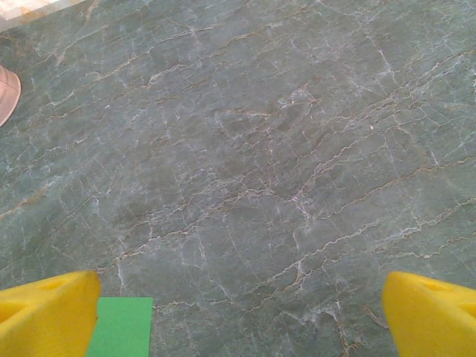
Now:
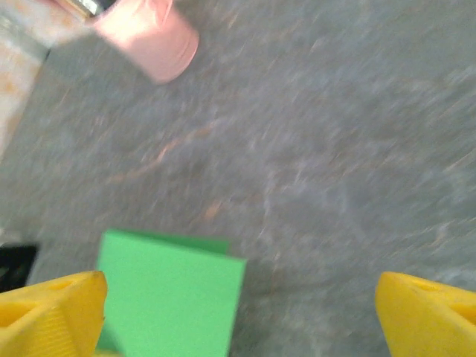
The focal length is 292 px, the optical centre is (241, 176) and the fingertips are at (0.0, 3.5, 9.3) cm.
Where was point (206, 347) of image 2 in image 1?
out of view
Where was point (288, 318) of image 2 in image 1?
out of view
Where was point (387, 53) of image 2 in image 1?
[222, 84]
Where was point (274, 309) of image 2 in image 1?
out of view
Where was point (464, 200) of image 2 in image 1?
[312, 230]
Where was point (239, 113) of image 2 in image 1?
[78, 166]
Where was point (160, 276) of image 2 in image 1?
out of view
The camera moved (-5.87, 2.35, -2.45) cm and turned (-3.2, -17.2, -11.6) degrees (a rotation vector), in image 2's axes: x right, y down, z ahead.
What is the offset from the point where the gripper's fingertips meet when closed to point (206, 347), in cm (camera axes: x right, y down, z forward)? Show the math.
In image 1: out of view, so can't triangulate
Depth by eye ≈ 18.6 cm
Right of the camera ≈ -2.2 cm
Down from the camera ≈ 11.1 cm
Offset = (right, down, depth) − fingertips = (-2.2, 11.1, 18.6) − (0.0, 3.5, 9.3) = (-2.2, 7.6, 9.3) cm
Between the fingers? no
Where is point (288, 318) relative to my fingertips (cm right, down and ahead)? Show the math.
In image 1: out of view, so can't triangulate
Depth by eye ≈ 22.9 cm
Right of the camera ≈ 3.7 cm
Down from the camera ≈ 11.3 cm
Offset = (right, down, depth) − fingertips = (3.7, 11.3, 22.9) − (0.0, 3.5, 9.3) = (3.7, 7.8, 13.6) cm
Between the fingers? no
